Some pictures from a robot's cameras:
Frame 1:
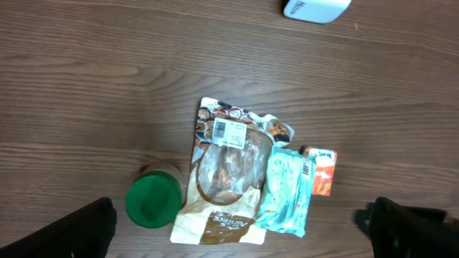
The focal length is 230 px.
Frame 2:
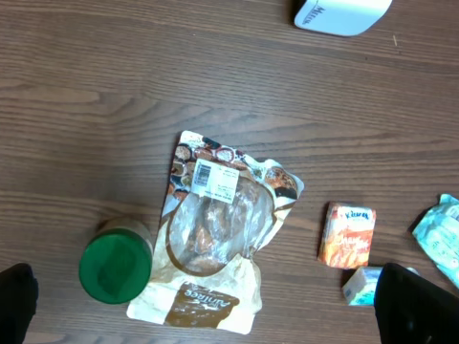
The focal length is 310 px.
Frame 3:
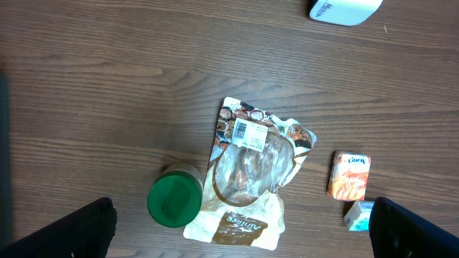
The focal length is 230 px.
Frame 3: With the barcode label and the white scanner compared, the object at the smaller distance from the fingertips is the barcode label.
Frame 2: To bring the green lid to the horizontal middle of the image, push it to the right.
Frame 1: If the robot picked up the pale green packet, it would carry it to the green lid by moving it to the left in the frame.
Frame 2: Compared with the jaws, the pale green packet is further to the right in the image.
